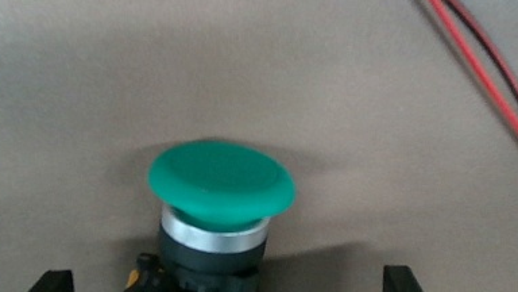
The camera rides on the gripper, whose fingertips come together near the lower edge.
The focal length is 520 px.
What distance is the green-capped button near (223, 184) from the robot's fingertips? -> It's 4.8 cm.
